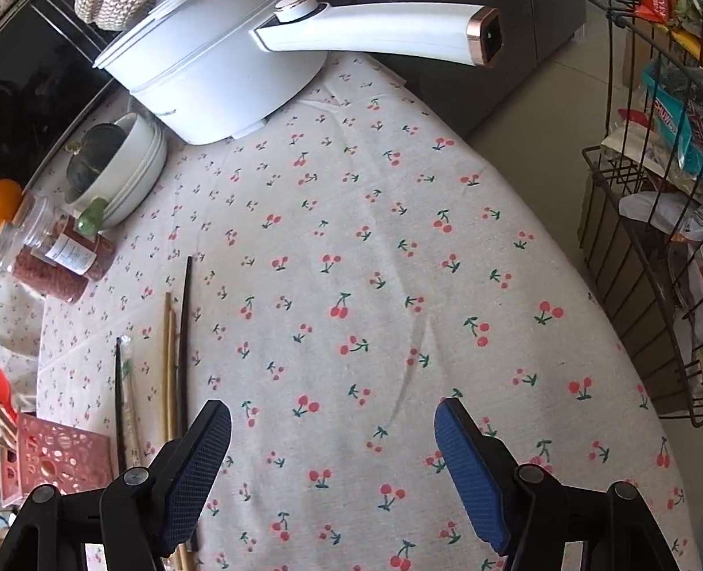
Is the spot at x=341, y=259 less than 40 cm away from where the picture was taken? Return a boolean.
True
Is the spot at x=560, y=146 less than 80 cm away from where the picture was taken? Return a boolean.
True
Is the spot at x=92, y=281 less than 20 cm away from where the picture was taken? Return a boolean.
False
Is the spot at x=468, y=333 less than 9 cm away from where the picture was taken? Return a boolean.
False
